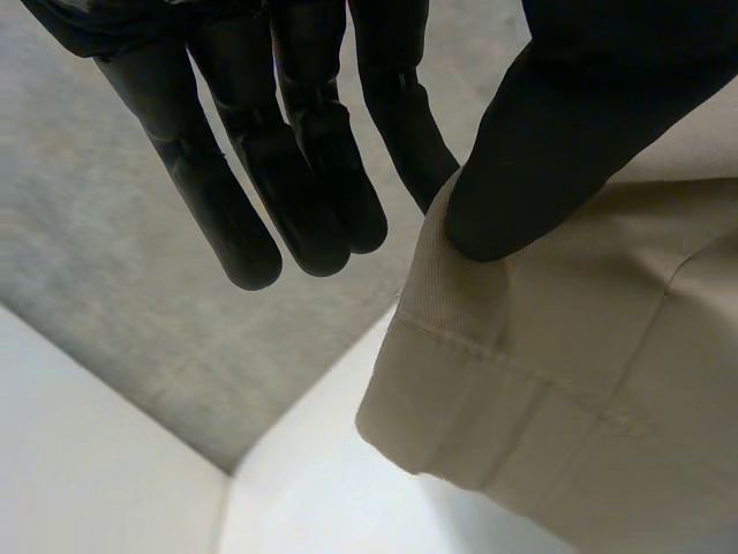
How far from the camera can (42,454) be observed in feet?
1.31

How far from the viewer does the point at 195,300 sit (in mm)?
551

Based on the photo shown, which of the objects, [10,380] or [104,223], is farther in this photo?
[104,223]

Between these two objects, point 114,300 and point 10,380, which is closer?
point 10,380

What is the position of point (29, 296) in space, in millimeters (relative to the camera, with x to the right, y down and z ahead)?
(-393, 17, 517)

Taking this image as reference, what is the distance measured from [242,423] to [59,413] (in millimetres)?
209

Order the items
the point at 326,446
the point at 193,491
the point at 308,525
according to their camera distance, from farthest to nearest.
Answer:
the point at 193,491, the point at 326,446, the point at 308,525

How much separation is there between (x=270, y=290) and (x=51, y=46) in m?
0.35

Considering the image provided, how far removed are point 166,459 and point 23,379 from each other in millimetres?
171

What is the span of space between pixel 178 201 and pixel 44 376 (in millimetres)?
235

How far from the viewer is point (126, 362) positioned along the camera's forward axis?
0.55 meters

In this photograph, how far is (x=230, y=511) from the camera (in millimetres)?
501

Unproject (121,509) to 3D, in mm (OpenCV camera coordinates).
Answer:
(-230, 212, 415)

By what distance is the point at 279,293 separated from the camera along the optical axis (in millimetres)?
568

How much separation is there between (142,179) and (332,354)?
0.31m

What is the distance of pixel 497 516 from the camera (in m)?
0.23

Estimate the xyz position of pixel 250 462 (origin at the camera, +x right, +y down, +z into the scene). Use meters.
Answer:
(-0.149, 0.227, 0.564)

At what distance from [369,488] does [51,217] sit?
458 millimetres

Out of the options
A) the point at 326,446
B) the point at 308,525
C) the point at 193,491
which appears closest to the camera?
the point at 308,525

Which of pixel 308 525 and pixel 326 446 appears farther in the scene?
pixel 326 446

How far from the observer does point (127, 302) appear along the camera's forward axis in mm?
538

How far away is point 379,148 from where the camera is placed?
0.56 m

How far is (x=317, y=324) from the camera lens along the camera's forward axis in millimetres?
584
